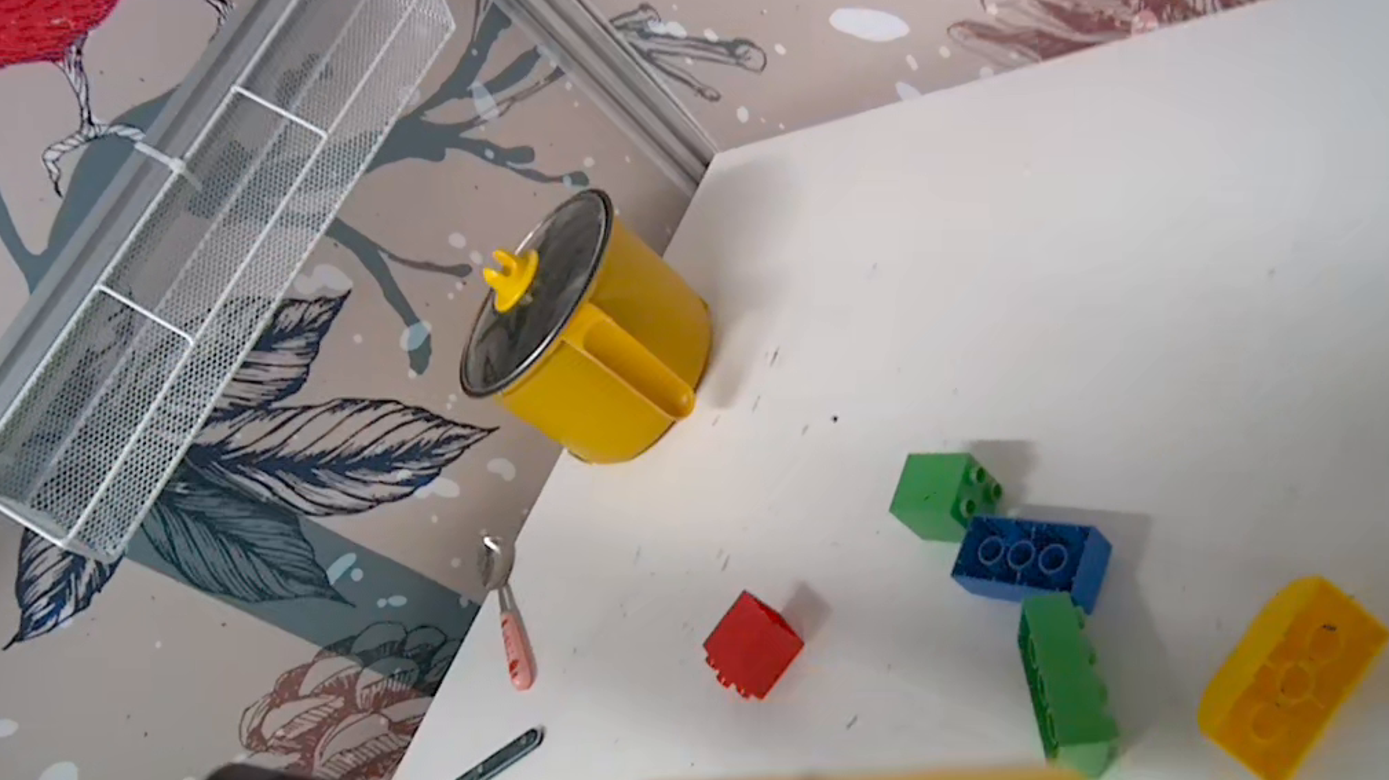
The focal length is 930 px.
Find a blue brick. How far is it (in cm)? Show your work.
Pixel: (1020, 559)
Edge pixels: (960, 549), (1104, 572)
Size in the image = √((1104 - 960)² + (572 - 549)²) = 146 px
True size ≈ 6.7 cm
Distance from the camera = focal length × true size / size in the image = 930 × 6.7 / 146 = 42.7 cm
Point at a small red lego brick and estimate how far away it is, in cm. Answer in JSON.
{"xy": [755, 644], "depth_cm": 49.8}
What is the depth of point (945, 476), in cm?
45.3
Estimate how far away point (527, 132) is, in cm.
83.5
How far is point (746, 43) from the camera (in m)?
0.767
